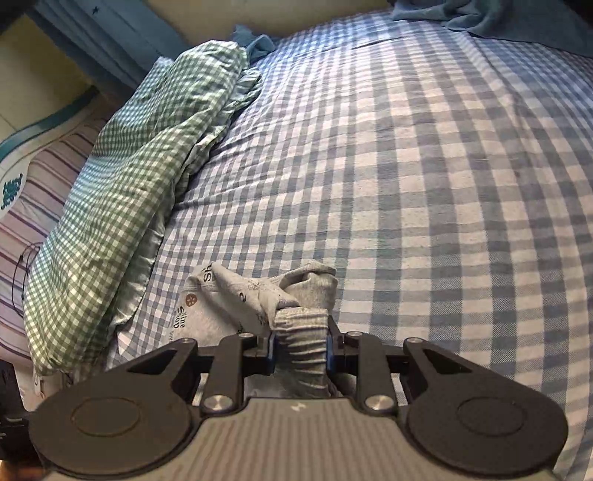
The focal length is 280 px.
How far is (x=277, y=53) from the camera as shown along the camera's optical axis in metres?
0.725

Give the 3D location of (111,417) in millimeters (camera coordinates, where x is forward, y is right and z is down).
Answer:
(42, -42, 35)

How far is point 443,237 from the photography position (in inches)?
10.39

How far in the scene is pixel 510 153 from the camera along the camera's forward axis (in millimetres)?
260

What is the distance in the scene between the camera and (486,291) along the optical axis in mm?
221

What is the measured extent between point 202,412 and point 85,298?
506 millimetres

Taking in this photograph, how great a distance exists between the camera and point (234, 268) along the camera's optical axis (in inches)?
14.96

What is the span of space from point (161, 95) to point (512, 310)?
2.642 ft

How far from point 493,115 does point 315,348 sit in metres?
0.413

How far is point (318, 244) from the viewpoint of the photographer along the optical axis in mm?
332

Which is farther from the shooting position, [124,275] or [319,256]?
[124,275]

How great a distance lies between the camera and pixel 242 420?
1.99 inches

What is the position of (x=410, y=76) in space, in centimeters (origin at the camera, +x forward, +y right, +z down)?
(40.2, 20.6, -34.0)

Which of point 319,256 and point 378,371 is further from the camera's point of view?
point 319,256

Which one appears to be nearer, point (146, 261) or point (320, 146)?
point (320, 146)

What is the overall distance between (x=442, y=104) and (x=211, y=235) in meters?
0.433

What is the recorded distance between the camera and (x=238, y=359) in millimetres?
81

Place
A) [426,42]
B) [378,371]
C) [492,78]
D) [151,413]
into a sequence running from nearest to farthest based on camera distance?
1. [151,413]
2. [378,371]
3. [492,78]
4. [426,42]

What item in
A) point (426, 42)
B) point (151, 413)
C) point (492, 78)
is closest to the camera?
point (151, 413)

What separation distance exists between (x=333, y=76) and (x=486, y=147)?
37.5 cm

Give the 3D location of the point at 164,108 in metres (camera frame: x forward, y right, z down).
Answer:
(0.527, -0.321, -0.354)

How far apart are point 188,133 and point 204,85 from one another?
13.6cm

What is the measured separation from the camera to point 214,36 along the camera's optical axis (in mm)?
800
